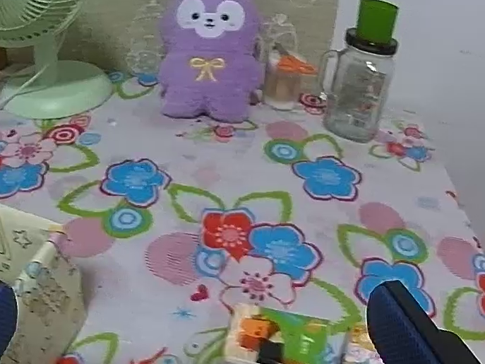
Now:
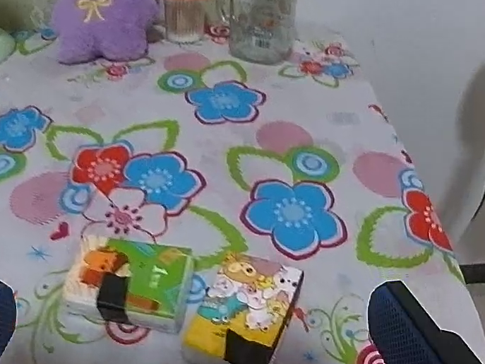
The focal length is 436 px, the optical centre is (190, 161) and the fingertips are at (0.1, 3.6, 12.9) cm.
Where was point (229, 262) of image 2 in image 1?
[358, 332]
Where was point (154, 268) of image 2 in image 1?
[302, 336]
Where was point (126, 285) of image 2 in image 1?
[280, 350]
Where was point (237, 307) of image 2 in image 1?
out of view
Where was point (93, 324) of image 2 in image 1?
out of view
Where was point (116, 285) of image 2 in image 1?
[272, 349]
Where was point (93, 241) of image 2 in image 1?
[247, 309]
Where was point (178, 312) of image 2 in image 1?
out of view
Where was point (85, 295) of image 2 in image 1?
[245, 357]
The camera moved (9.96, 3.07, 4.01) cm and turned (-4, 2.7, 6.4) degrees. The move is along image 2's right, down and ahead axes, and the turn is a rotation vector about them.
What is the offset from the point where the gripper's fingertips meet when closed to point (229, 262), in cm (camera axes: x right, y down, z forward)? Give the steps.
Same point in image 1: (358, 332)
Lens distortion: too large to triangulate
Depth by eye ≈ 26.0 cm
Right of the camera ≈ 2.4 cm
Down from the camera ≈ 6.2 cm
Offset = (right, down, depth) - fingertips = (2.4, 6.2, 26.0) - (0.1, 3.6, 12.9) = (2.3, 2.6, 13.1) cm
If I closed now, would that point be between the fingertips? no
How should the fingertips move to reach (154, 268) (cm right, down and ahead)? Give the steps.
Same point in image 1: (302, 336)
Lens distortion: too large to triangulate
Depth by eye ≈ 25.6 cm
Right of the camera = (x - centre x) · depth / focal length = (154 - 190) · 25.6 / 436 = -2.1 cm
Down from the camera = (y - centre y) · depth / focal length = (268 - 161) · 25.6 / 436 = 6.3 cm
Offset = (right, down, depth) - fingertips = (-2.1, 6.3, 25.6) - (0.1, 3.6, 12.9) = (-2.2, 2.7, 12.7) cm
If I closed now, would that point be between the fingertips? no
